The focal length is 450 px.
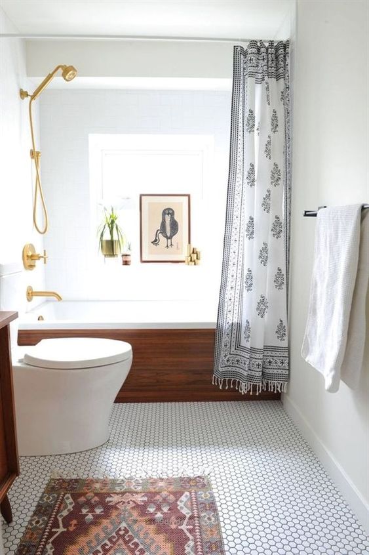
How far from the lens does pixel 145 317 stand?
11.7ft

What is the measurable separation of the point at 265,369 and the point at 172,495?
1.04 metres

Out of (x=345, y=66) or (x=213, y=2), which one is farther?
(x=213, y=2)

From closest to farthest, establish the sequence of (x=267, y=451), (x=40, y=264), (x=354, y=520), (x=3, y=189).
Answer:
(x=354, y=520)
(x=267, y=451)
(x=3, y=189)
(x=40, y=264)

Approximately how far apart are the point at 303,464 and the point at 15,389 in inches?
55.9

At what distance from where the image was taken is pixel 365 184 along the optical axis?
5.57 ft

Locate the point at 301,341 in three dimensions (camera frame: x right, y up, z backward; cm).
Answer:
(65, -35, -247)

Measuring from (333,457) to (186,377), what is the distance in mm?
1070

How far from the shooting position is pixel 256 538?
63.6 inches

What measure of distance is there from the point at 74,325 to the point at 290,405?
139cm

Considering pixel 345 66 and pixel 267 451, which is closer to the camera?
pixel 345 66

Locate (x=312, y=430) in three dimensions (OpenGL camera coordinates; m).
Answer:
(0.65, -0.78, -2.28)

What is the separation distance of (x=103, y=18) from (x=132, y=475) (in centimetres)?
263

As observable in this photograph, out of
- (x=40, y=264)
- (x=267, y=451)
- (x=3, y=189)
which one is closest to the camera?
(x=267, y=451)

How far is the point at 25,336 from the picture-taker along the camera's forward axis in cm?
277

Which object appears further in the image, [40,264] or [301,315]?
[40,264]

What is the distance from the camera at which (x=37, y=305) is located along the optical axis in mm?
3381

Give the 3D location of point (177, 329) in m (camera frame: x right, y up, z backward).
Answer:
(-0.04, -0.32, -2.77)

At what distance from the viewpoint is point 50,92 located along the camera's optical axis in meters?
3.52

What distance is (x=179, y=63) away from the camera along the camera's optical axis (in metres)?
3.11

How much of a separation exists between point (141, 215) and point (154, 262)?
42 centimetres

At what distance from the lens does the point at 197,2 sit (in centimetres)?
259

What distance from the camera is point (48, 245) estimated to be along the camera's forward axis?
3.67m
